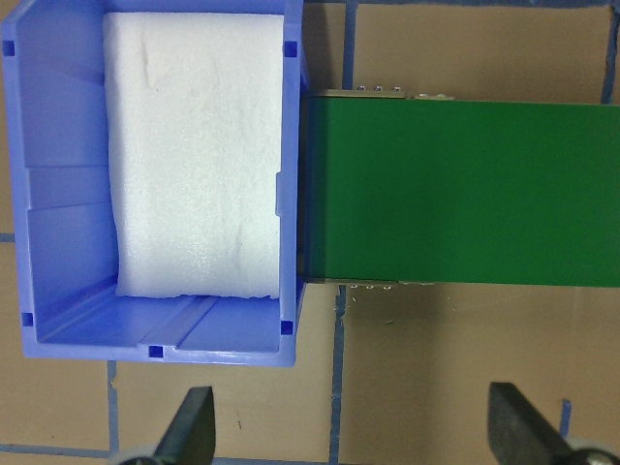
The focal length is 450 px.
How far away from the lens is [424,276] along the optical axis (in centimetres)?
37.2

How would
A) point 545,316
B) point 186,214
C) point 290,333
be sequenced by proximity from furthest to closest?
1. point 545,316
2. point 186,214
3. point 290,333

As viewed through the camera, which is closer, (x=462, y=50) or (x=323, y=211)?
(x=323, y=211)

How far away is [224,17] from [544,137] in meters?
0.286

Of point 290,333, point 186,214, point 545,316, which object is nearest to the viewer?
point 290,333

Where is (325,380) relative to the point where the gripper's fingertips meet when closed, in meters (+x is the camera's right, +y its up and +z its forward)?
(-0.001, -0.095, 0.303)

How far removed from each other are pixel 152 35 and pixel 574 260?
40.9cm

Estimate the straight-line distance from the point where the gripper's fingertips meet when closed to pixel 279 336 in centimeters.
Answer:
16.5

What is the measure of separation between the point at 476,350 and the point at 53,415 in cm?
45.1

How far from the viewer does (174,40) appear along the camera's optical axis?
1.293ft

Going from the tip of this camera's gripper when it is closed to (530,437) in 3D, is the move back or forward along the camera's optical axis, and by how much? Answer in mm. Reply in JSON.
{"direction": "back", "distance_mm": 44}

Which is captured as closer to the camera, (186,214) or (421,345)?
(186,214)

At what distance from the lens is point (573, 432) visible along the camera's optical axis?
0.465 metres

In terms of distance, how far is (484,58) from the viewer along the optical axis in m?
0.413

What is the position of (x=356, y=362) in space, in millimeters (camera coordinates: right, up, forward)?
(43, -135, 460)

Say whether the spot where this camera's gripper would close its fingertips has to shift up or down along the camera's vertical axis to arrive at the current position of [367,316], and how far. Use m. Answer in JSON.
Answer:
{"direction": "down", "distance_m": 0.027}

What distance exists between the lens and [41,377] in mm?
473

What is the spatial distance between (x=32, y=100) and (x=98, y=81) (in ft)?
0.285

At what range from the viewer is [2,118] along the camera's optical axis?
43.4cm

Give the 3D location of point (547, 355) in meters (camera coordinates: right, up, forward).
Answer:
(0.237, -0.125, 0.453)

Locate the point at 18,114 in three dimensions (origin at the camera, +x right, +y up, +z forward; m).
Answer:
(-0.204, 0.081, 0.308)

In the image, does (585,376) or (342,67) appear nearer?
(342,67)

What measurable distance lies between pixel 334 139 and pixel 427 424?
31.3 cm

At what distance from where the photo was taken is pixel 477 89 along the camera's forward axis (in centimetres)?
41.7

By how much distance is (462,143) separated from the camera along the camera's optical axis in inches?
14.08

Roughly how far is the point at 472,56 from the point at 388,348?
292 mm

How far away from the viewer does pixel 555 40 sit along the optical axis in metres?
0.408
